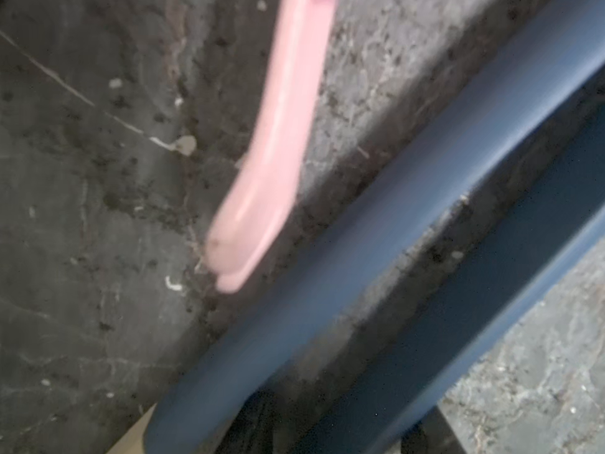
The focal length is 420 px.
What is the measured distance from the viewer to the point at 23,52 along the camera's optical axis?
74 mm

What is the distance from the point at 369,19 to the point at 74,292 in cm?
7.8

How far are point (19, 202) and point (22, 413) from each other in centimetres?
5.2

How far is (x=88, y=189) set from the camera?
8.3 centimetres

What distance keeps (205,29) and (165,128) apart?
0.018 metres

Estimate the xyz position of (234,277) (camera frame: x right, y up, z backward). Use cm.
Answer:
(-1.2, -0.8, -7.7)

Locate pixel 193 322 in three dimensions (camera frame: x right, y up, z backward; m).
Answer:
(-0.023, -0.019, -0.094)

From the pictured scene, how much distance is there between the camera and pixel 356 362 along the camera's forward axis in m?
0.093

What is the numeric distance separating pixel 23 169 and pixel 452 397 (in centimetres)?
10.0

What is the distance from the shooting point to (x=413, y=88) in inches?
2.75

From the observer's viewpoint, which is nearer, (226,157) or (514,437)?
(226,157)

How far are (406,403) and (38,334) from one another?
79 millimetres

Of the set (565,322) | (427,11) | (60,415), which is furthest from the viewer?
(60,415)

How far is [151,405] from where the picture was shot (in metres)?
0.105

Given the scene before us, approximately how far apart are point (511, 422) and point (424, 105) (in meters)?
0.075

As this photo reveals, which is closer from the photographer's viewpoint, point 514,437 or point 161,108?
point 161,108

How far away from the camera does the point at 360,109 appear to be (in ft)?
0.237

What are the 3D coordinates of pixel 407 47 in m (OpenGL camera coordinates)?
(0.018, 0.029, -0.067)

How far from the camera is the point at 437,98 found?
0.070 metres

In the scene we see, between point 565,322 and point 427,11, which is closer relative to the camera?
point 427,11

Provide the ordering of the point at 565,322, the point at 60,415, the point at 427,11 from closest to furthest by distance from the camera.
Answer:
1. the point at 427,11
2. the point at 565,322
3. the point at 60,415

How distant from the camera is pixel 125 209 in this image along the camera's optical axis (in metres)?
0.085

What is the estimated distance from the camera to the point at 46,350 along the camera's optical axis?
101mm
